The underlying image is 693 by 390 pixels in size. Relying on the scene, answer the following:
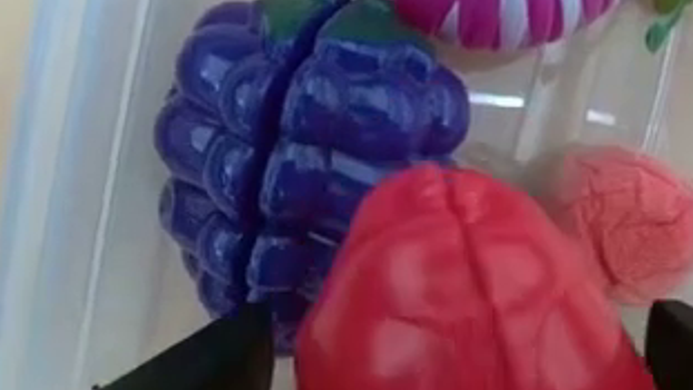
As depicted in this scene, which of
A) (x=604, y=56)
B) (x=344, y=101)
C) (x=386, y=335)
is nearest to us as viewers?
(x=386, y=335)

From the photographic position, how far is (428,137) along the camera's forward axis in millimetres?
105

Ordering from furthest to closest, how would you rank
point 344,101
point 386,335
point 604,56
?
1. point 604,56
2. point 344,101
3. point 386,335

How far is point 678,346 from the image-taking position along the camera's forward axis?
0.09 metres

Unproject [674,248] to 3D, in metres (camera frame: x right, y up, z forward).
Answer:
(0.058, -0.009, 0.123)

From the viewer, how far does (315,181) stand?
0.10 metres

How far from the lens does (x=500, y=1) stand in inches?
4.32

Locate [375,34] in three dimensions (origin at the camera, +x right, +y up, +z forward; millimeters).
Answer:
(4, 23, 106)

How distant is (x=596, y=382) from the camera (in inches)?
3.22

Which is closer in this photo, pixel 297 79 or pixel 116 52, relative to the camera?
pixel 297 79

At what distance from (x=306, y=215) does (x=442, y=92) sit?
2.7cm

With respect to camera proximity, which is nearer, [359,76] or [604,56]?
[359,76]

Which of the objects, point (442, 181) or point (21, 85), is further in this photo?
point (21, 85)

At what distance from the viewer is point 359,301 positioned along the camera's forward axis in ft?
0.28

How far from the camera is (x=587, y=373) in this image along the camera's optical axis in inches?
3.21

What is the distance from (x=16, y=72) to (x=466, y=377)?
0.12 meters

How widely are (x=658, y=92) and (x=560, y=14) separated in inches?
1.82

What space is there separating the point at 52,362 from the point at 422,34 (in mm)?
103

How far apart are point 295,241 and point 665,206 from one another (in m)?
0.07

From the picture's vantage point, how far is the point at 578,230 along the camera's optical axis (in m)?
0.12

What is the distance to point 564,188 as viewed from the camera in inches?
4.97

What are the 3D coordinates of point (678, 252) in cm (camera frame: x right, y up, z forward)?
(5.9, -1.0, 12.3)
